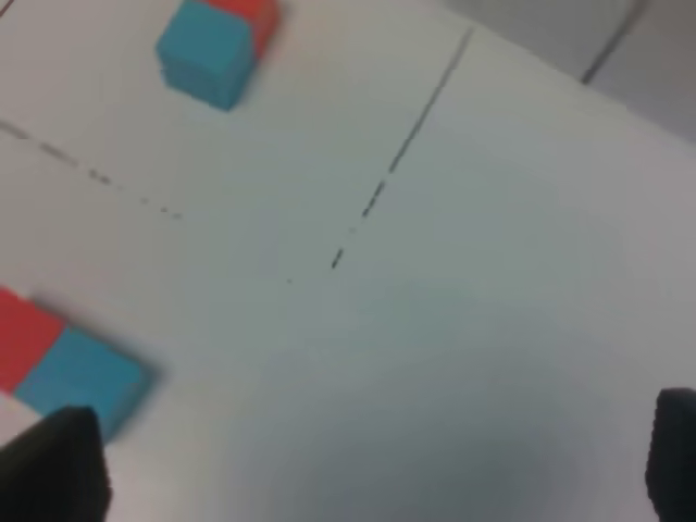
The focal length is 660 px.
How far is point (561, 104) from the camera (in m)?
0.454
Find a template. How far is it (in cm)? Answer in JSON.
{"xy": [206, 50], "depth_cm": 37.9}
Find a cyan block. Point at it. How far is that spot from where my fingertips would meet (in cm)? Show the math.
Where the fingertips would meet: pixel (363, 426), depth ≈ 12.0 cm
Cyan block: pixel (82, 376), depth ≈ 31.1 cm
Forward = object depth - fingertip depth = 31.1 - 12.0 = 19.1 cm
Right of the fingertips ≈ -12.7 cm
Down from the fingertips ≈ 2.4 cm
Straight-line distance = sqrt(forward^2 + right^2 + down^2) = sqrt(19.1^2 + (-12.7)^2 + 2.4^2) = 23.1 cm
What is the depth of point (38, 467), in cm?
9.7
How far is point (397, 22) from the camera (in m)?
0.457
